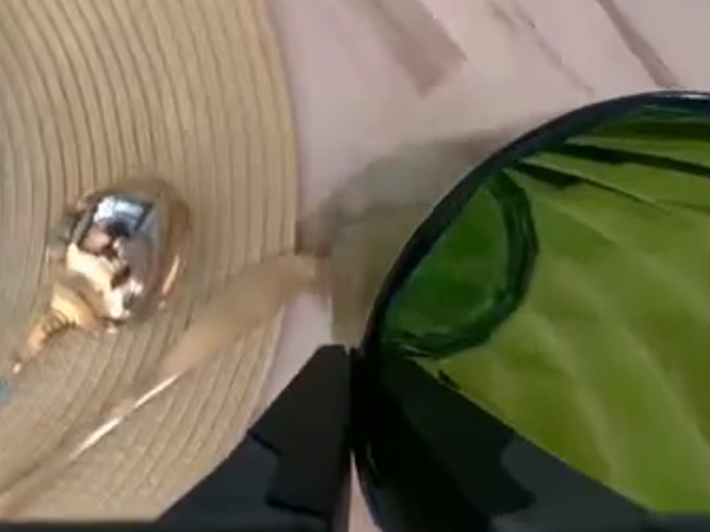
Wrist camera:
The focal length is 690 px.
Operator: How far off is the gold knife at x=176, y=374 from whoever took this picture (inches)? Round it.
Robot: 8 in.
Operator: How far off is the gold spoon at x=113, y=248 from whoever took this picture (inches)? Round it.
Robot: 8 in.
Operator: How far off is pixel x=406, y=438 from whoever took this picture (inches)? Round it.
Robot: 3 in.
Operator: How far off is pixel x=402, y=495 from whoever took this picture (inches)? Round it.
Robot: 3 in.
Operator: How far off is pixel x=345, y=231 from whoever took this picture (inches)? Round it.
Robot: 8 in.
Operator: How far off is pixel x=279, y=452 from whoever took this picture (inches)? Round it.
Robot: 3 in.
